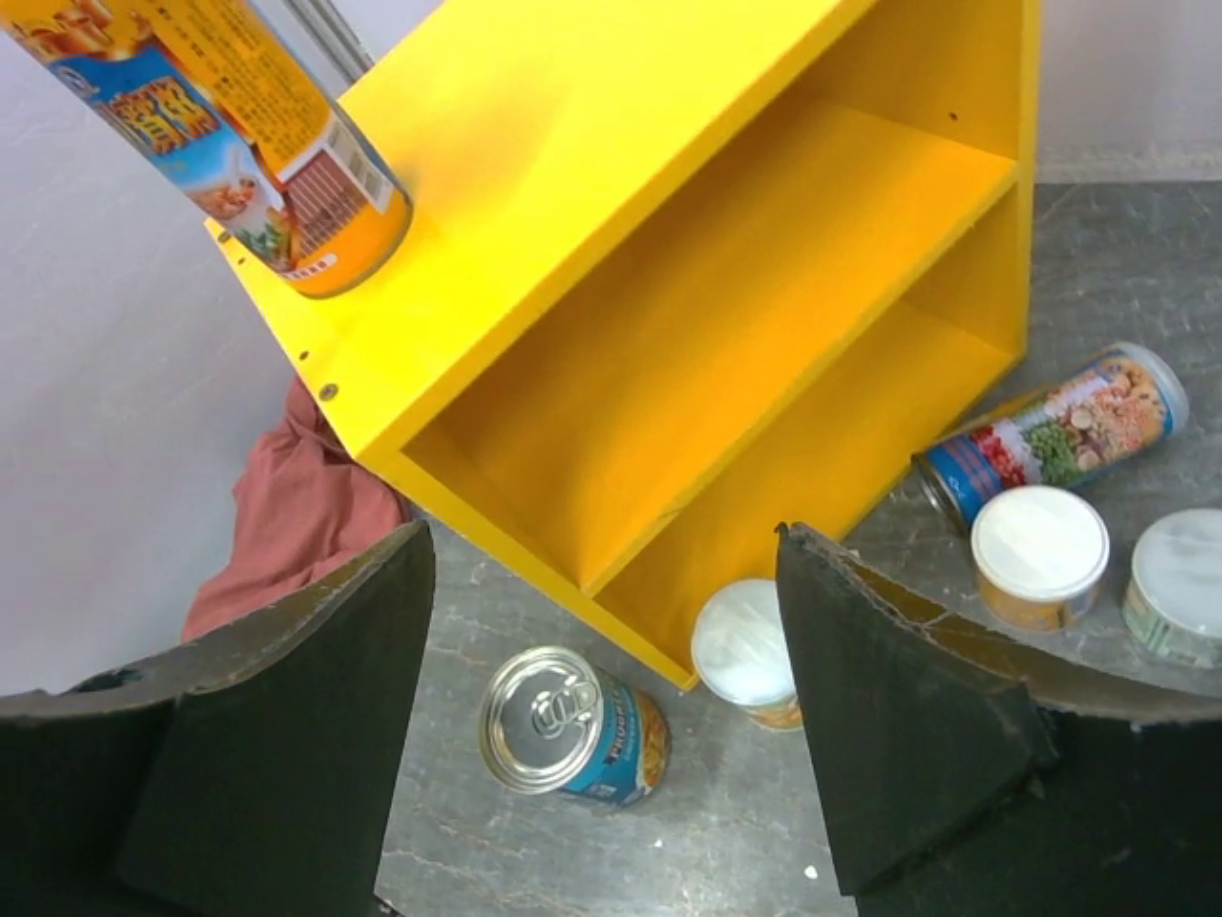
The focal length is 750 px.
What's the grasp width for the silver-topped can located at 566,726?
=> 0.073 metres
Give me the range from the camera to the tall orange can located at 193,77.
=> 0.238 metres
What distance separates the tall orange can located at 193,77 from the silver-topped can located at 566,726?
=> 0.357 metres
